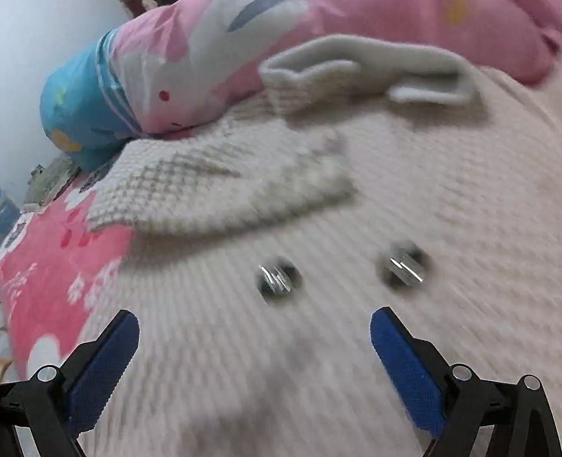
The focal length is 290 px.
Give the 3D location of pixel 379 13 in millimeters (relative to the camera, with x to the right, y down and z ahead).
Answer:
(116, -239, 244)

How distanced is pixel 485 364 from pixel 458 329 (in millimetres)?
24

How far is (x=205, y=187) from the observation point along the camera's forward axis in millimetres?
256

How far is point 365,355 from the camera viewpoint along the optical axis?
135 millimetres

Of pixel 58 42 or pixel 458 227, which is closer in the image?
pixel 458 227

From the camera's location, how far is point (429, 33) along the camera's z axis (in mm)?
240

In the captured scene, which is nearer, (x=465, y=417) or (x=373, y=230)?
(x=465, y=417)

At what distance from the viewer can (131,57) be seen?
0.35 m

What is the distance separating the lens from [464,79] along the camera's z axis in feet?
0.69

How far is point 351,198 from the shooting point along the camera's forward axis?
8.15 inches

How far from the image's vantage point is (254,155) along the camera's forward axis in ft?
0.88

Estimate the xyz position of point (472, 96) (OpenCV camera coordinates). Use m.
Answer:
(0.191, -0.129, 0.217)

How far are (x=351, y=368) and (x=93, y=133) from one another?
59.0 centimetres

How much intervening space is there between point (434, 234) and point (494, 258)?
0.04 metres

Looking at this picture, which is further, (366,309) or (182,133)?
(182,133)

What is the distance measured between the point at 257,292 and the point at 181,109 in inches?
12.44

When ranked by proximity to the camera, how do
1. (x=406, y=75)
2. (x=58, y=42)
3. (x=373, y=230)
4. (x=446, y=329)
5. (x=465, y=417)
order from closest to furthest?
(x=465, y=417) < (x=446, y=329) < (x=373, y=230) < (x=406, y=75) < (x=58, y=42)

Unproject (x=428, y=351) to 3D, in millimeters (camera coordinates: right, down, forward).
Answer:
(48, 39, 79)

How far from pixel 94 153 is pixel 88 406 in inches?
24.72

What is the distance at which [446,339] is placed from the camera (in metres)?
0.12

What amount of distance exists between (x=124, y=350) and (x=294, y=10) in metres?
0.35

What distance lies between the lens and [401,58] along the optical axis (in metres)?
0.24

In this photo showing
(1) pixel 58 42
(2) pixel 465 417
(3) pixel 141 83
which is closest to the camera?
(2) pixel 465 417
